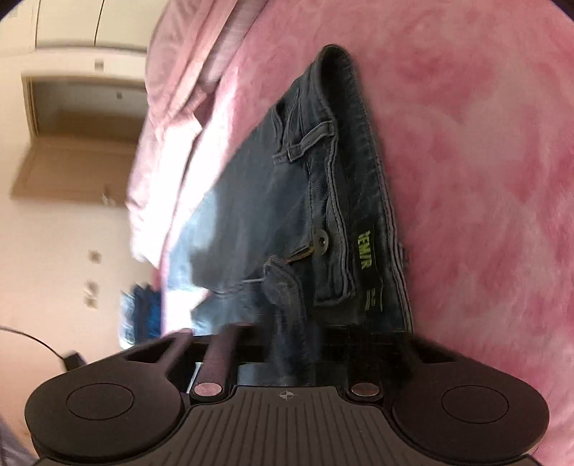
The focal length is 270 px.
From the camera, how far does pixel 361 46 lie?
134mm

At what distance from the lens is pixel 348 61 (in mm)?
135

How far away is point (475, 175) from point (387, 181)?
0.157 feet

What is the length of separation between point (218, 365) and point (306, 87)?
0.17 metres

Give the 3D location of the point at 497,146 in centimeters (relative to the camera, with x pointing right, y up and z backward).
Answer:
(8.4, 4.1, -7.6)

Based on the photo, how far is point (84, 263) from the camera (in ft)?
5.93

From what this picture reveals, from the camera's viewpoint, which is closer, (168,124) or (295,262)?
(295,262)

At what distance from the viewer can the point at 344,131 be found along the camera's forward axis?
0.14 meters

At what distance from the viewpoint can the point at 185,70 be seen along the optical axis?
49.2cm

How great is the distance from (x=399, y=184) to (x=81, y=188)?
2.78m

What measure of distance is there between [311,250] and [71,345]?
7.943 feet

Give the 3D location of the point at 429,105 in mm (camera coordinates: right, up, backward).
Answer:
(68, 69, -101)

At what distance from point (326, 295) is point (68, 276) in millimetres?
2469

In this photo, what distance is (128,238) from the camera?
2085 millimetres

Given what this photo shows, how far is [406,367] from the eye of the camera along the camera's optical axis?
6.4 cm

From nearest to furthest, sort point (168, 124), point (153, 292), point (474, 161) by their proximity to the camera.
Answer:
point (474, 161)
point (168, 124)
point (153, 292)

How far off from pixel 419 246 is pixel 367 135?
66 mm

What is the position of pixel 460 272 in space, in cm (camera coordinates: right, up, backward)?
(7.1, -1.0, -9.2)

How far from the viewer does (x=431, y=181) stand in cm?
10.4

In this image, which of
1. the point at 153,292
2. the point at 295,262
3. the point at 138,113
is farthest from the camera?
the point at 138,113

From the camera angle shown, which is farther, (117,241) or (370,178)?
(117,241)

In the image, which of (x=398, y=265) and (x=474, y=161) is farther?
(x=398, y=265)

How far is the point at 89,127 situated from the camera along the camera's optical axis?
83.79 inches
